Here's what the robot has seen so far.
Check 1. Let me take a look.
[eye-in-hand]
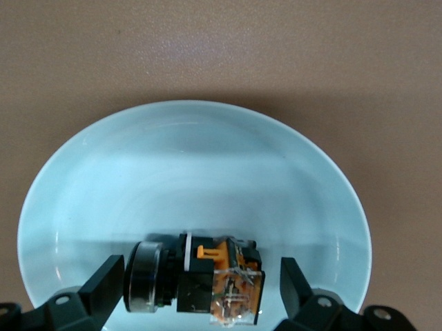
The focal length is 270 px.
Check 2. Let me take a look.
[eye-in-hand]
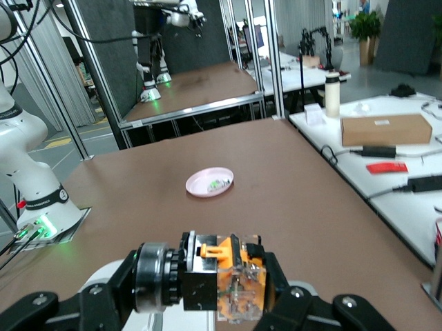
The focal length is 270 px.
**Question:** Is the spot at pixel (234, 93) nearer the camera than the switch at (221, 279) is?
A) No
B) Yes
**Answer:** A

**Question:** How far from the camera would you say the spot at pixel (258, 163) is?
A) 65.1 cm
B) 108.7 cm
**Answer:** B

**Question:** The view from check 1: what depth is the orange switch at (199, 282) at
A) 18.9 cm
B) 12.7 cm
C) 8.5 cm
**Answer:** B

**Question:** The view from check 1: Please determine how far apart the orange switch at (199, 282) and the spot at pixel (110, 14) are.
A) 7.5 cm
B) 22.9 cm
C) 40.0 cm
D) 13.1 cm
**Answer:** D

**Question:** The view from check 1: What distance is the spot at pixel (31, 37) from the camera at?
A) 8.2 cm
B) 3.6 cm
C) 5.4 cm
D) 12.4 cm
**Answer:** D

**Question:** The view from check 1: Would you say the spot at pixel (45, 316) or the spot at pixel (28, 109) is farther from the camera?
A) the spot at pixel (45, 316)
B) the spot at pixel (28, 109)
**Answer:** B

